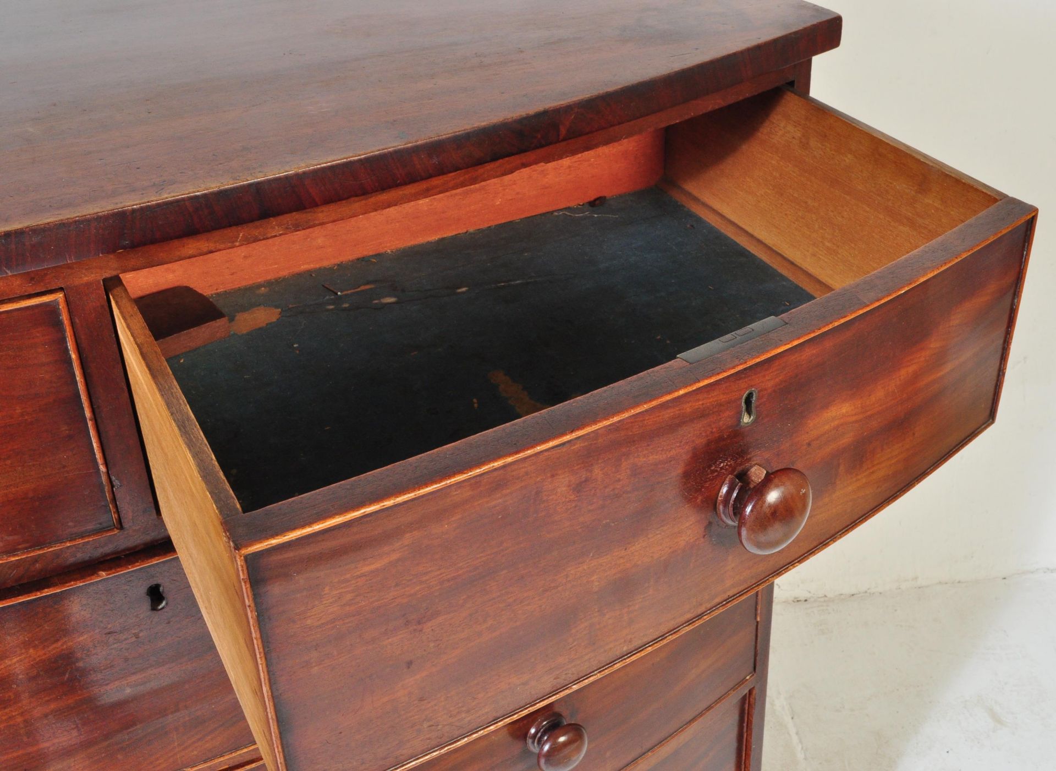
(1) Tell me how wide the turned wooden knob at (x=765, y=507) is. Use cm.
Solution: approx. 4.8 centimetres
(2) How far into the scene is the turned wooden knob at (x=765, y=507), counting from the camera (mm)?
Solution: approx. 909 millimetres
